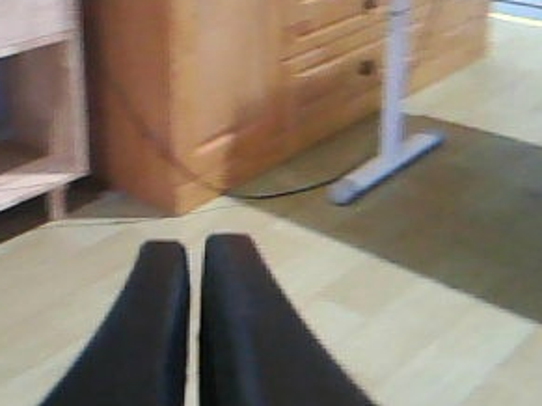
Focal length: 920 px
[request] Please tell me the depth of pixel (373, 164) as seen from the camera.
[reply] 90in
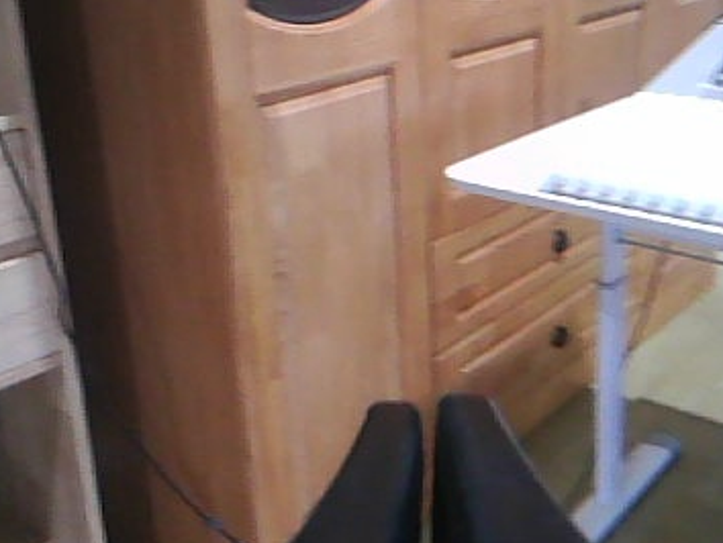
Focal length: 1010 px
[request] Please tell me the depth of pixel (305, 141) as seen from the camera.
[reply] 52in
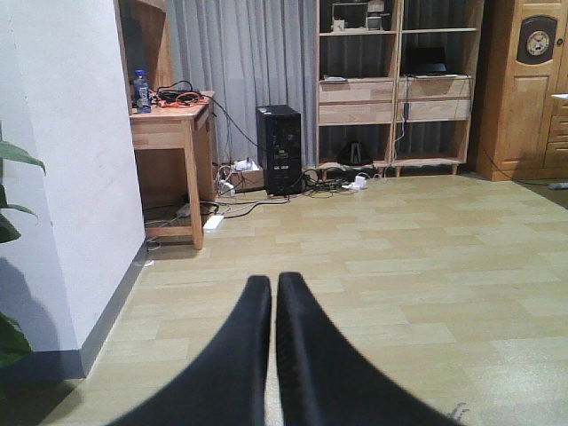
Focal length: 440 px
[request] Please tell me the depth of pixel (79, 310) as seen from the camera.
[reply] 51in
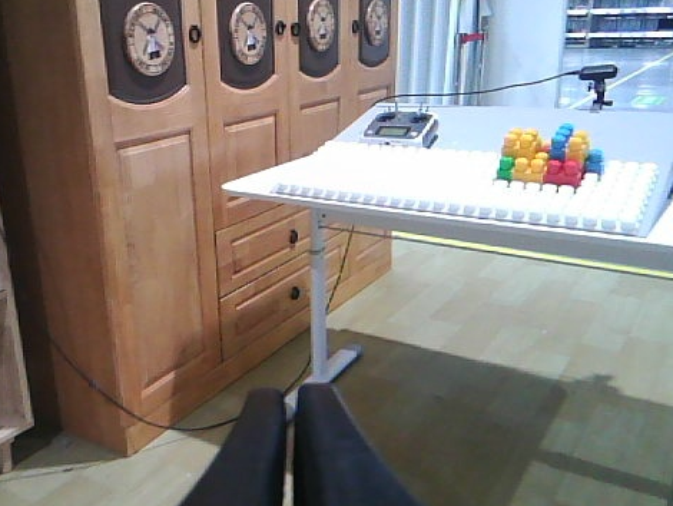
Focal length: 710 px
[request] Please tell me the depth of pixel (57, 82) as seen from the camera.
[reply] 58in
